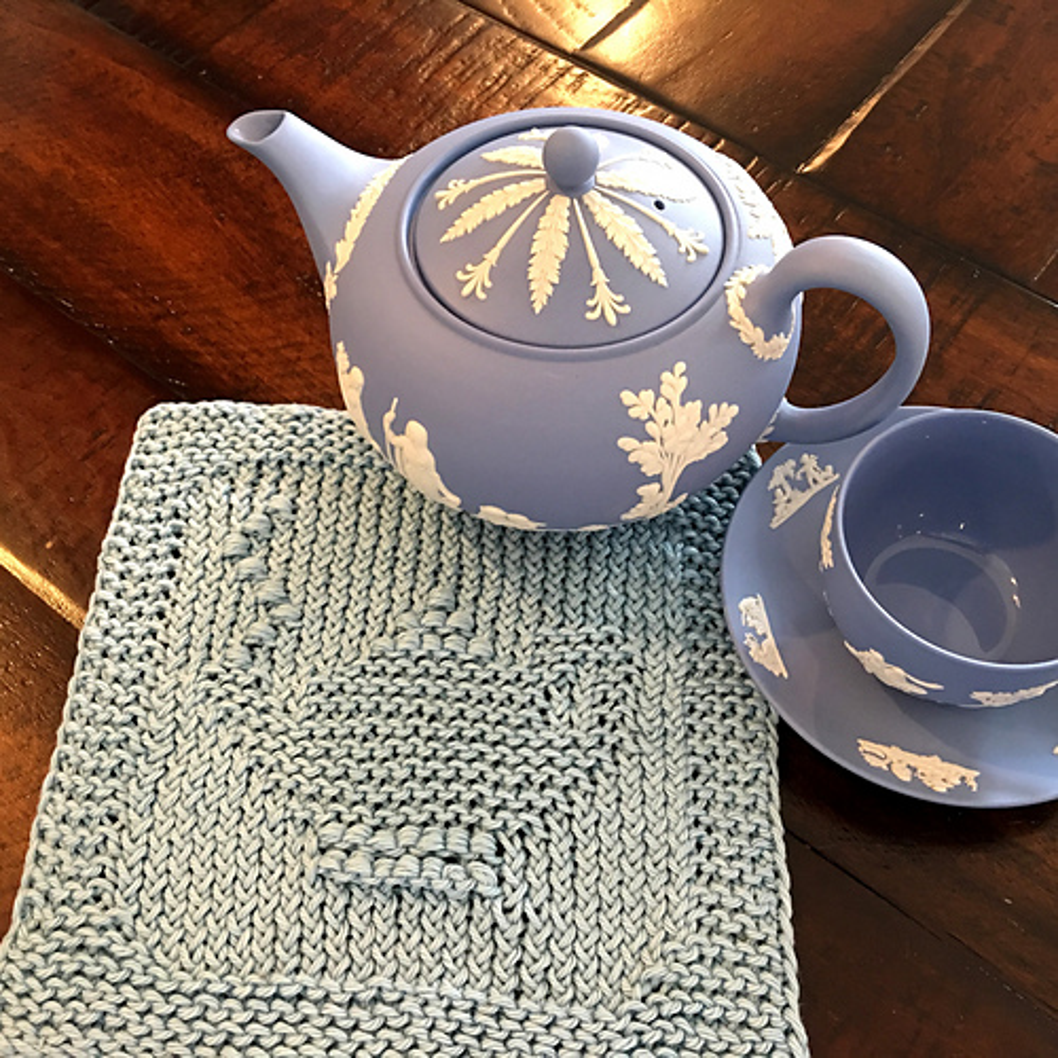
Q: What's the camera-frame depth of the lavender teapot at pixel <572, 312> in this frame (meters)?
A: The depth of the lavender teapot at pixel <572, 312> is 0.523 m.
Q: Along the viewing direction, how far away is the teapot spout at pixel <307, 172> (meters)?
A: From the lens, the teapot spout at pixel <307, 172> is about 0.564 m away.
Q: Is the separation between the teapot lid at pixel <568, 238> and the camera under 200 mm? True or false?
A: false
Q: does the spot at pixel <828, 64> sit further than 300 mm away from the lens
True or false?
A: true
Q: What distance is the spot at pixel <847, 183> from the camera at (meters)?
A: The distance between the lens and the spot at pixel <847, 183> is 0.699 m.
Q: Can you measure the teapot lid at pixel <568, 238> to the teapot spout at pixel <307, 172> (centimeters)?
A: The real-world distance between the teapot lid at pixel <568, 238> and the teapot spout at pixel <307, 172> is approximately 9.7 cm.
